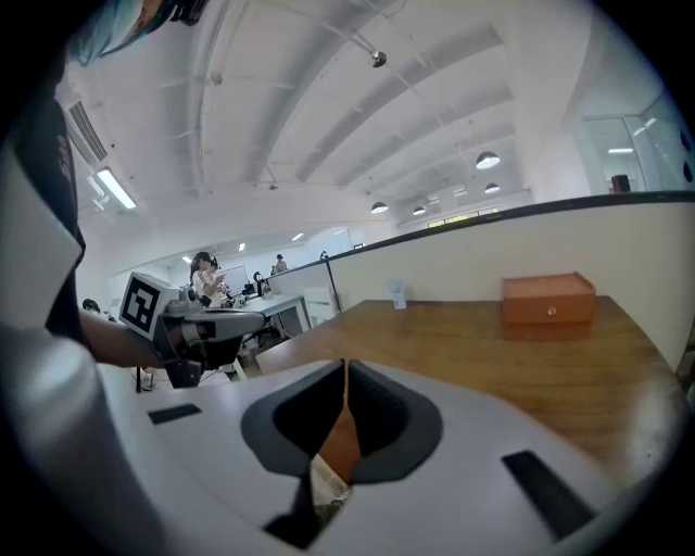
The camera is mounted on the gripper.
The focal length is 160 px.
How far is the point at (414, 263) away from the point at (463, 187)? Use m. 6.03 m
How far is the point at (214, 176) away from the point at (484, 173)? Use m. 7.39 m
How far is the point at (341, 165) away from the point at (288, 141)? Use m. 1.60 m
Need depth of the point at (214, 176) from the camera. Use m. 2.48 m
Report the depth value at the point at (463, 187). Use m. 4.43 m
